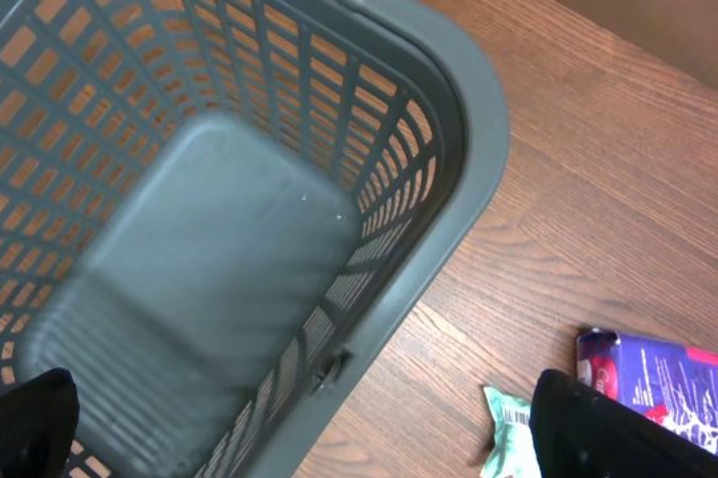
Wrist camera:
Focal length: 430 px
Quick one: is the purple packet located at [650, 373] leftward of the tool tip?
no
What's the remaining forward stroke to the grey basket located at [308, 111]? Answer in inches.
11.4
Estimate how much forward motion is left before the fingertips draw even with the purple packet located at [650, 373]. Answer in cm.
21.9
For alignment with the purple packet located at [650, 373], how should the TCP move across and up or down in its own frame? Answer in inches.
right by 12.4 and down by 7.9
